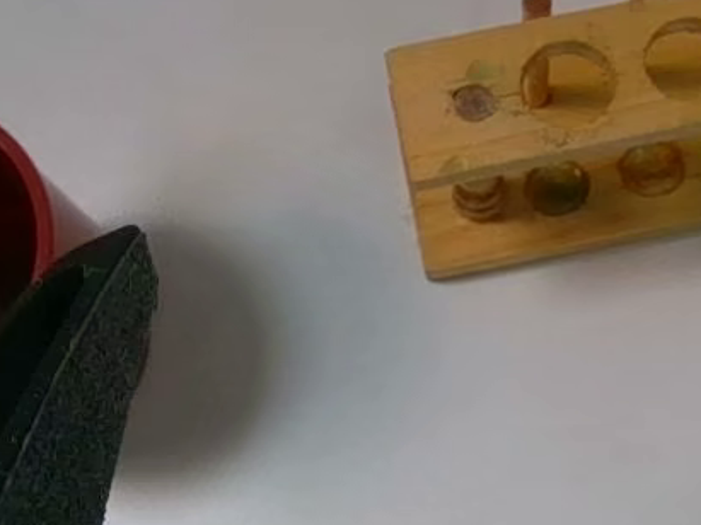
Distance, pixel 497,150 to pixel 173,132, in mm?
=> roughly 149mm
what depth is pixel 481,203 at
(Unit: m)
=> roughly 0.331m
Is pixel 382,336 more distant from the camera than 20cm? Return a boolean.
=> true
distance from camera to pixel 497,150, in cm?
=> roughly 26.0cm
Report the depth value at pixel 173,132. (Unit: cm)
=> roughly 37.5cm
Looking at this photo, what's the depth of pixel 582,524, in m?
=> roughly 0.314m
